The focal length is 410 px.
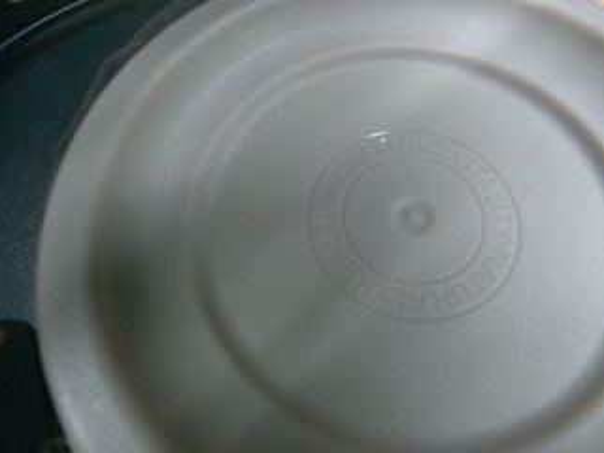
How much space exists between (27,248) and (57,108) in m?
0.060

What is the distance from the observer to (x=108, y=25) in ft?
0.621

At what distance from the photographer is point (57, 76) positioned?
0.178m

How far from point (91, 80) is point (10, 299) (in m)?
0.092

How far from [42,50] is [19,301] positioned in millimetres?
112

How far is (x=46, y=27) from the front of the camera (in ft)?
0.625

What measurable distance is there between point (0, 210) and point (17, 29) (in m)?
0.090

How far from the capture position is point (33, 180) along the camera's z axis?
0.511 ft

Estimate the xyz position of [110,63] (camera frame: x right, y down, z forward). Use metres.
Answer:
(-0.080, -0.069, 0.179)

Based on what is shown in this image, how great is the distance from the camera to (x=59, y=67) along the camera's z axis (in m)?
0.180

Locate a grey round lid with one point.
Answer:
(391, 246)

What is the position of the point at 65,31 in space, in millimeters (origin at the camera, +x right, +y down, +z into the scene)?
(-104, -86, 189)

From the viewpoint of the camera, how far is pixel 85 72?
0.584ft

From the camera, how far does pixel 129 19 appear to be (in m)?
0.190

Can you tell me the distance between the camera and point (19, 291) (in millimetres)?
138
